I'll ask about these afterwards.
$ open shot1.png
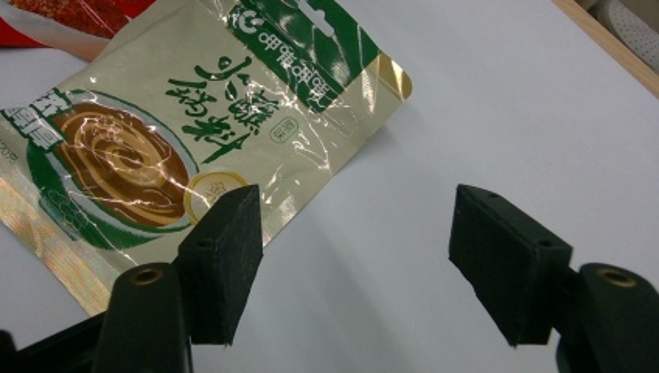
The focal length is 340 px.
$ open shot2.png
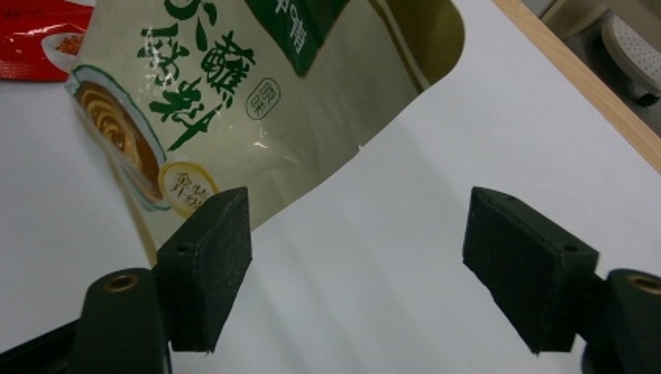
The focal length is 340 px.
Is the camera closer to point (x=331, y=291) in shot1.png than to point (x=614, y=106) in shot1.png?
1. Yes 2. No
1. Yes
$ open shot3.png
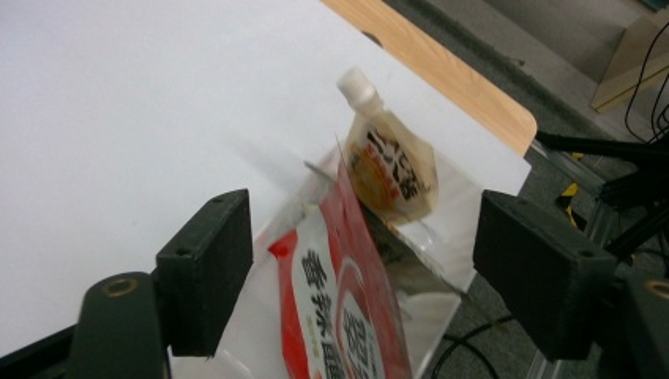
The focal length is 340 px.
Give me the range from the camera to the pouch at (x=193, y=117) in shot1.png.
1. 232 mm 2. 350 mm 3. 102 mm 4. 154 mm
4. 154 mm
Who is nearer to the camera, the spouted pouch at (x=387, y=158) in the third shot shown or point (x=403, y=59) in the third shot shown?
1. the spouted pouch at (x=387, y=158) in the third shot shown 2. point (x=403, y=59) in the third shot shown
1. the spouted pouch at (x=387, y=158) in the third shot shown
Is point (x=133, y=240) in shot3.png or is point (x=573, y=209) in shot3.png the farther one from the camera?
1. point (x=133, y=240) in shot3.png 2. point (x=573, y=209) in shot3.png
2. point (x=573, y=209) in shot3.png
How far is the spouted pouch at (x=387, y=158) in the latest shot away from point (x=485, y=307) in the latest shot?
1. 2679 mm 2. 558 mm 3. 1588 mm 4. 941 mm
4. 941 mm
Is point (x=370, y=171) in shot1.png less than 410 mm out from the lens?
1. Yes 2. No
1. Yes
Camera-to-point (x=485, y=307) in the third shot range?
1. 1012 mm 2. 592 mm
1. 1012 mm
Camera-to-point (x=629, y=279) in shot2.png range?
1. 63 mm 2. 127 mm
1. 63 mm
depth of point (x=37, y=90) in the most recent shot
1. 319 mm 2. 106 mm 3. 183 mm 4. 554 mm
1. 319 mm
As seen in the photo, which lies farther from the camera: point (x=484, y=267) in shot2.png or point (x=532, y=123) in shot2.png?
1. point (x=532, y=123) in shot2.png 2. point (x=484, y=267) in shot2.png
1. point (x=532, y=123) in shot2.png
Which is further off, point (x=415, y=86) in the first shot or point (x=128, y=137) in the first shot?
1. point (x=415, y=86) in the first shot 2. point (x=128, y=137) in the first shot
1. point (x=415, y=86) in the first shot
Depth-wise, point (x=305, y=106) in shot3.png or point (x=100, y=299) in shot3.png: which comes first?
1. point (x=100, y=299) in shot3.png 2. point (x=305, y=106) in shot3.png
1. point (x=100, y=299) in shot3.png
